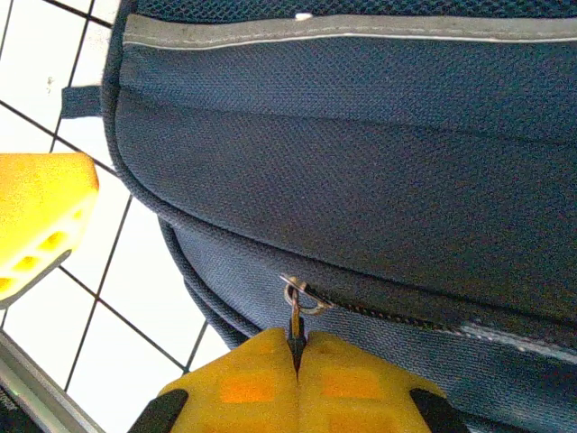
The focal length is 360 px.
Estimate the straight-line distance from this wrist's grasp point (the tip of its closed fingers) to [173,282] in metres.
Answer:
0.18

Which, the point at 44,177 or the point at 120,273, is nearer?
the point at 44,177

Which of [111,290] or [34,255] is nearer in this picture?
[34,255]

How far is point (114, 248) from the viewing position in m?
0.28

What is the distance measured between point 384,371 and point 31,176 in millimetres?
126

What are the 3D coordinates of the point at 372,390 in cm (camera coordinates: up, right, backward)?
(-3.0, 1.5, -6.3)

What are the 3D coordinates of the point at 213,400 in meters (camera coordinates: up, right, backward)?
(-0.031, -0.013, -0.061)

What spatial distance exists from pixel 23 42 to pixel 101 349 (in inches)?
10.78

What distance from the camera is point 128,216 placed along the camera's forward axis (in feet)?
0.89

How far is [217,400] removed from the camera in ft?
0.20

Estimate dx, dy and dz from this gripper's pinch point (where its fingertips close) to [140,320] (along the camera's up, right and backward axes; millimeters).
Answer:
(-42, -115, -177)

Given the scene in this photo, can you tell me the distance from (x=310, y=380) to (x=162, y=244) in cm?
21.4

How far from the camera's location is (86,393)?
30.0 cm

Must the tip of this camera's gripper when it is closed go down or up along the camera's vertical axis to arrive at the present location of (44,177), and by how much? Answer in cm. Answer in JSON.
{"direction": "up", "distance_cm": 4.9}

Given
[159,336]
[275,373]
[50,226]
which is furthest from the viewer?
[159,336]

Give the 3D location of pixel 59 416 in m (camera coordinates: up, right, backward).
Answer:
(-0.179, -0.209, -0.322)

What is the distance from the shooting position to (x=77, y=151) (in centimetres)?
29.0

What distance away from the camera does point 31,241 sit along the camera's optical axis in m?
0.12

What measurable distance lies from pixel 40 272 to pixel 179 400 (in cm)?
10.7

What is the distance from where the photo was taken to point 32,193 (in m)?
0.12

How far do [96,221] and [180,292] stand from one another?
3.81 inches

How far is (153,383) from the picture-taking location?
0.882ft

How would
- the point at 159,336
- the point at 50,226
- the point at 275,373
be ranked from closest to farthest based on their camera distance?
1. the point at 275,373
2. the point at 50,226
3. the point at 159,336

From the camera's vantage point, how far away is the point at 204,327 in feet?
0.81

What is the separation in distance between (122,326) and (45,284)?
9.6cm

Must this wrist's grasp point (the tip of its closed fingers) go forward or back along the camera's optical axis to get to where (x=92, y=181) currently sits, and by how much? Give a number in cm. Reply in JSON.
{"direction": "forward", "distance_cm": 3.1}

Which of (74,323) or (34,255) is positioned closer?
(34,255)
